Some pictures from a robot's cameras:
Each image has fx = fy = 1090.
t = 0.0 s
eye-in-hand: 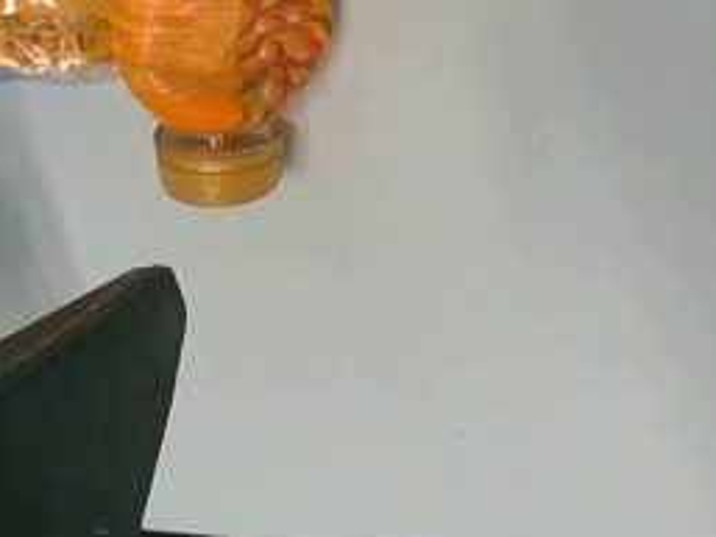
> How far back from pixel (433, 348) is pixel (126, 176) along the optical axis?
3.0 inches.
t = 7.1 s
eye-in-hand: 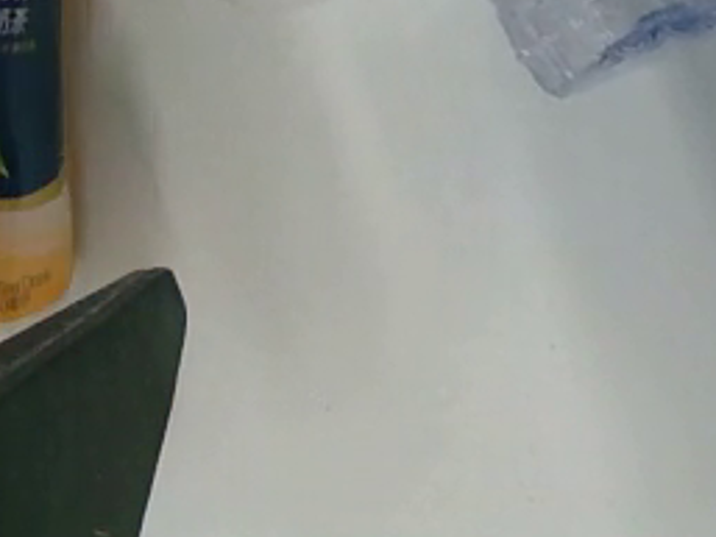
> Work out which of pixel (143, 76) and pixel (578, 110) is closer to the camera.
Pixel (578, 110).
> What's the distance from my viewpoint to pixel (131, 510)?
5.5 inches.
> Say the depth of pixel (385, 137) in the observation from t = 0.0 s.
13.5 inches.
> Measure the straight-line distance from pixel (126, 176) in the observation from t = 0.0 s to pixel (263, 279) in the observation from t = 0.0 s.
2.9 inches.
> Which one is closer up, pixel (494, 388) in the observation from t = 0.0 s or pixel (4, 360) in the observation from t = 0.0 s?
Pixel (4, 360) in the observation from t = 0.0 s.
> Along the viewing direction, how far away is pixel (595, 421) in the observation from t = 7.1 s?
11.4 inches.
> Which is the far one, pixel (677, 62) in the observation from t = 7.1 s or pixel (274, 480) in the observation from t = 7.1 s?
Pixel (274, 480) in the observation from t = 7.1 s.
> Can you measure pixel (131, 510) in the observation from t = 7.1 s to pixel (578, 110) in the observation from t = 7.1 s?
6.6 inches.
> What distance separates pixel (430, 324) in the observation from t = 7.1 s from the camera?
12.4 inches.
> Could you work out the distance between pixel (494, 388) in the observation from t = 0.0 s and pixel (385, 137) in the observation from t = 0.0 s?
3.4 inches.
